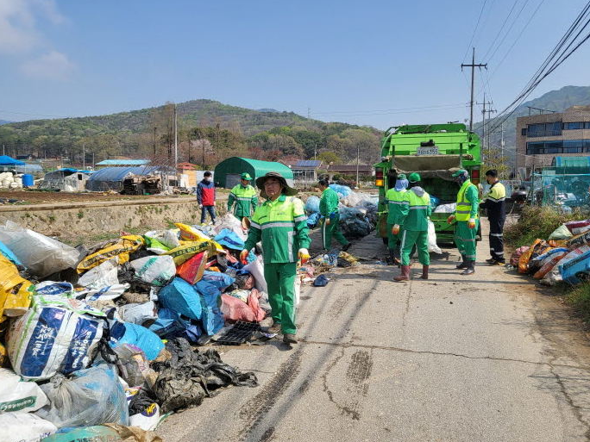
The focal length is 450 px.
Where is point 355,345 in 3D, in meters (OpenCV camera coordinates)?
(0.61, 1.25, 4.47)

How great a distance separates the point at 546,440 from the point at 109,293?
404 cm

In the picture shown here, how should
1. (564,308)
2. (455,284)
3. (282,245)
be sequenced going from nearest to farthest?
(282,245) → (564,308) → (455,284)

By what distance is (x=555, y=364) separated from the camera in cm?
394

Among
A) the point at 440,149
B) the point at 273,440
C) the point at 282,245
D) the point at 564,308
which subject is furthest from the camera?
the point at 440,149

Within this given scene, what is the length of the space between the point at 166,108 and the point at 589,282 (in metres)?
59.4

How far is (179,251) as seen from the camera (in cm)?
551

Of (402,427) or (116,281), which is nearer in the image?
(402,427)

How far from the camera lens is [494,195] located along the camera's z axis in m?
8.28

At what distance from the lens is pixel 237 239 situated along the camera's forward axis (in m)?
7.08

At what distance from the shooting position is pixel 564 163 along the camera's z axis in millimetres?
29791

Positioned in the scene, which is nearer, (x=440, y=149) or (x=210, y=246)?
(x=210, y=246)

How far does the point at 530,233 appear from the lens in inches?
411

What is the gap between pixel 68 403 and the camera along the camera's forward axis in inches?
110

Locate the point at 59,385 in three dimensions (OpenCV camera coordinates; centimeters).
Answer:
(-155, 109, 297)

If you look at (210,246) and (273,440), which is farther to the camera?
(210,246)

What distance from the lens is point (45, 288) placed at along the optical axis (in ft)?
13.4

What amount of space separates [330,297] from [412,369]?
252 centimetres

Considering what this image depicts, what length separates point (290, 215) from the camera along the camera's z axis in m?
4.67

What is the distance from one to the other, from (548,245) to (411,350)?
187 inches

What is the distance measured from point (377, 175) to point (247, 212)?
2918mm

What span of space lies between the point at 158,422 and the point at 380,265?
236 inches

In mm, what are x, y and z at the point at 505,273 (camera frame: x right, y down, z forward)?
(3622, 903, 7672)
